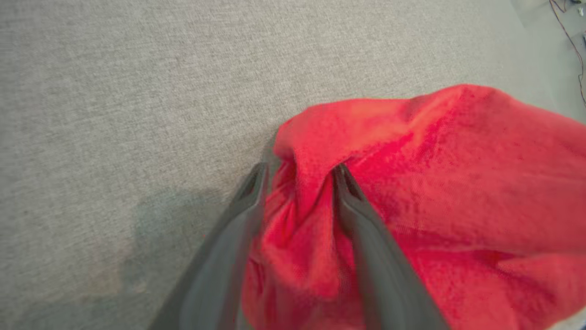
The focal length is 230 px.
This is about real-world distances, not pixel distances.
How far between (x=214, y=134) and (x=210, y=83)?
0.027m

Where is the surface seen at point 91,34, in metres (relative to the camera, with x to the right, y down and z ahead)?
(-0.088, -0.054, 0.092)

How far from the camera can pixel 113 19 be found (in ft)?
0.317

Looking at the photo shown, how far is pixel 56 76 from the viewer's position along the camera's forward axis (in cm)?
8.4

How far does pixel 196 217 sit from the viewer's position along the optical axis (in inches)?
3.88

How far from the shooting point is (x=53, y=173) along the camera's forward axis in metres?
0.080

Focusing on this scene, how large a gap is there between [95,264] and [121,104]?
6.5 centimetres

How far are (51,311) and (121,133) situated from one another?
0.235 ft

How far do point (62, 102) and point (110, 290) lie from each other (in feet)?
0.253

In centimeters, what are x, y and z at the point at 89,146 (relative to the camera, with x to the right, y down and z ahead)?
(-8.2, -0.5, 8.7)

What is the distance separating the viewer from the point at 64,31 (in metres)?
0.088

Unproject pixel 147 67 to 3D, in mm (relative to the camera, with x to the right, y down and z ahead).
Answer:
(-67, -42, 100)

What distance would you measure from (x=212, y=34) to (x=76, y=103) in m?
0.069

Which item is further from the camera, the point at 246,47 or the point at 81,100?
the point at 246,47

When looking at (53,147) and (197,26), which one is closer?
(53,147)

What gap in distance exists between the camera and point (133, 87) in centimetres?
9.7

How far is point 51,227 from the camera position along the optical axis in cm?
7.8

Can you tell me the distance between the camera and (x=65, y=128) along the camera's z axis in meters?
0.085

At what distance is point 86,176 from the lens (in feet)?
0.281
